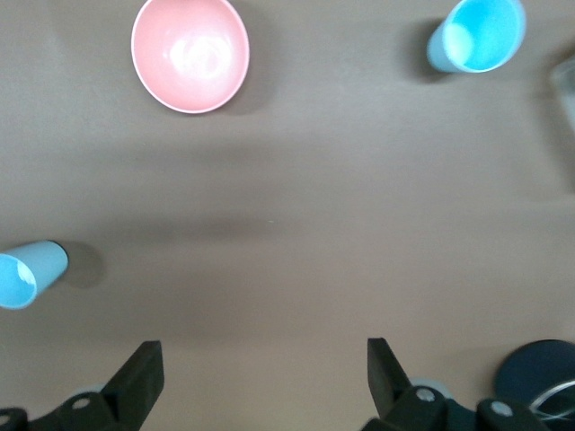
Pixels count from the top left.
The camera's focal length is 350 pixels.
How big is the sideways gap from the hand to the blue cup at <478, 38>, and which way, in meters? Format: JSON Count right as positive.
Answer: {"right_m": 0.239}
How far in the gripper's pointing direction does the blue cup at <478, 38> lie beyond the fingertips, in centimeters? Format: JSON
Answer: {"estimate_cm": 27.6}
